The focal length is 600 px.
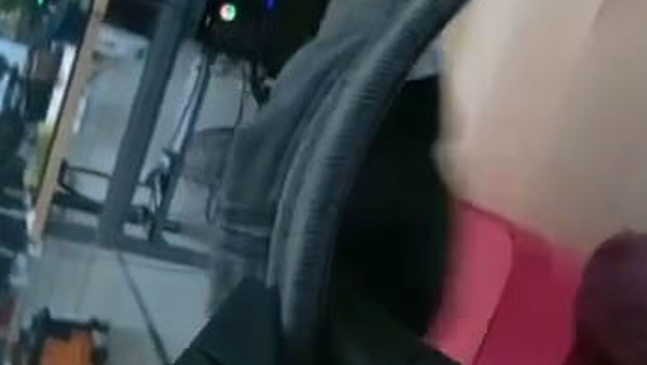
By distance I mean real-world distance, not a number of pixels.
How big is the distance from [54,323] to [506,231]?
12.704 feet

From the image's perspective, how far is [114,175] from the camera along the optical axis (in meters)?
2.508

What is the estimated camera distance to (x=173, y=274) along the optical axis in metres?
3.103

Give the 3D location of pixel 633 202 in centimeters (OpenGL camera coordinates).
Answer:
(12.6, -0.8, -27.2)

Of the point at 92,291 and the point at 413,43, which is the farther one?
the point at 92,291

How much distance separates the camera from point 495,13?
0.368m

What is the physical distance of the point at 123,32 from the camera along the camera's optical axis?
255.3 cm

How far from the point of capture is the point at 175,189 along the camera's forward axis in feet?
8.957

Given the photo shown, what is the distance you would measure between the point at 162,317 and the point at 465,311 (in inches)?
120.21

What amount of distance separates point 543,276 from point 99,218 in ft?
8.472

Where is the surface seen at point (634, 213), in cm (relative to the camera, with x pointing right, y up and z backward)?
(12.6, -1.3, -27.0)

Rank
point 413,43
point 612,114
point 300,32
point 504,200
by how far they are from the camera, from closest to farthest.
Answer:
1. point 413,43
2. point 612,114
3. point 504,200
4. point 300,32

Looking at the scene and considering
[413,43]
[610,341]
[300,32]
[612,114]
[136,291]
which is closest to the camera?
[413,43]

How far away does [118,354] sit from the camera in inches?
139.97

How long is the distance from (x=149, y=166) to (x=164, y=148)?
115 millimetres

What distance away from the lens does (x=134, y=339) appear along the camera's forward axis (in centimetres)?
335.6

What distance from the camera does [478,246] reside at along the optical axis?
0.246m

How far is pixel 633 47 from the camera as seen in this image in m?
0.291

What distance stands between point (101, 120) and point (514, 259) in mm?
2693

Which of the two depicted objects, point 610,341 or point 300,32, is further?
point 300,32

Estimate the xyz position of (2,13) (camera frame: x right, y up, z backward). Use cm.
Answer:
(-153.4, 81.0, -267.5)

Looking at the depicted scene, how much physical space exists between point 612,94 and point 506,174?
0.062 meters
